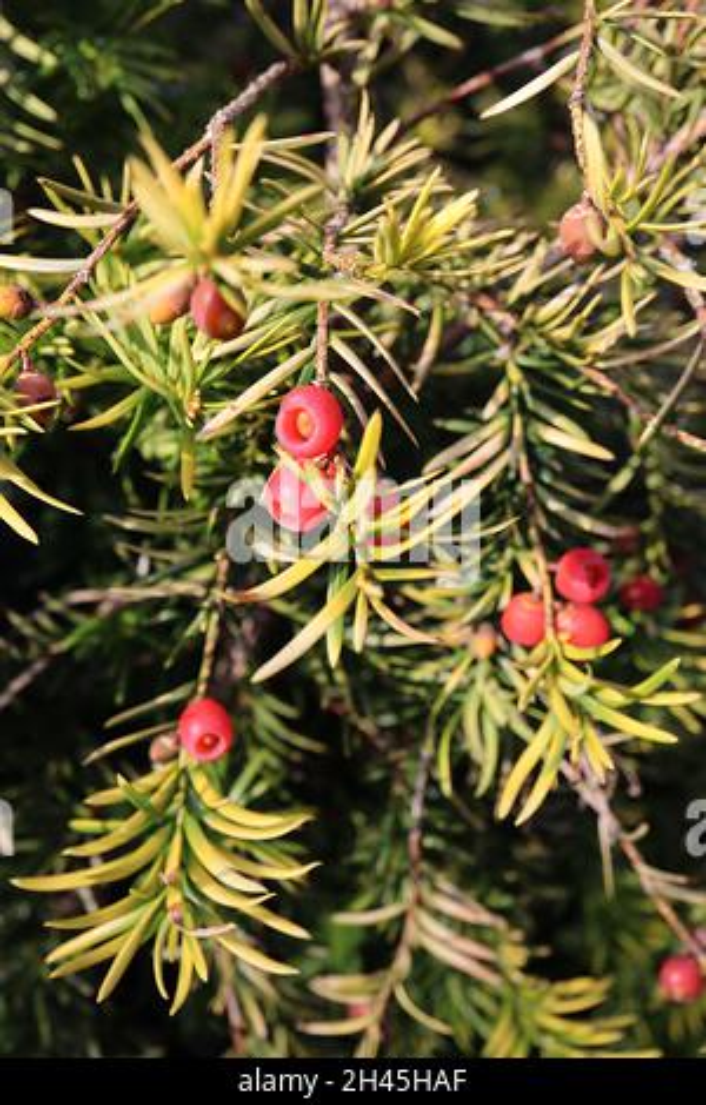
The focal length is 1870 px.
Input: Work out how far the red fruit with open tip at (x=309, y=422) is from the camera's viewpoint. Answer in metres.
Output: 0.293 m
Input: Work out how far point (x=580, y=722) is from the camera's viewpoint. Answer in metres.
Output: 0.344 m
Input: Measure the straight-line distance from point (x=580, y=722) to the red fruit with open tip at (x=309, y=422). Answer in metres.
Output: 0.087 m
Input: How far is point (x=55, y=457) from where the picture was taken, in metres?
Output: 0.438 m
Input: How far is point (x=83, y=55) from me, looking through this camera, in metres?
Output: 0.414 m
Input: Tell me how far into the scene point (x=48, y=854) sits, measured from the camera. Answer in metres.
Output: 0.428 m
